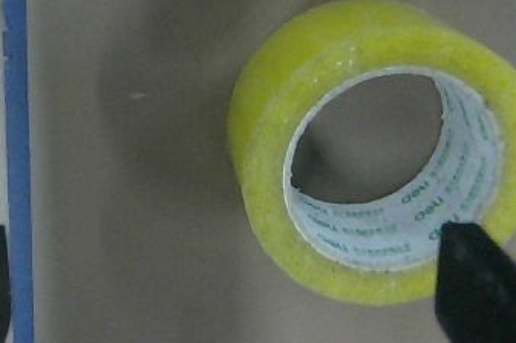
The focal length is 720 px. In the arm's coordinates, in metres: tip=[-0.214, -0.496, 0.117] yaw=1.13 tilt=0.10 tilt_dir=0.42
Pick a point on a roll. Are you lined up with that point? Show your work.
Roll: at (363, 254)
Spot straight below the gripper: (178, 70)
Offset right in the image ≈ 0.069 m
Offset up in the image ≈ -0.067 m
Image right, in the arm's axes = (cos(yaw), sin(yaw)) = (cos(1.13), sin(1.13)) = (0.427, 0.904)
Image up, in the arm's axes = (-sin(yaw), cos(yaw)) = (-0.904, 0.427)
Move = offset right × image right + offset up × image up = 0.069 × (0.427, 0.904) + (-0.067) × (-0.904, 0.427) = (0.090, 0.034) m
Goal = tip + move = (-0.214, -0.496) + (0.090, 0.034) = (-0.124, -0.462) m
Length of the move = √(0.090² + 0.034²) = 0.096 m
Lined up (within 0.02 m)? 0.096 ≥ 0.02, so no
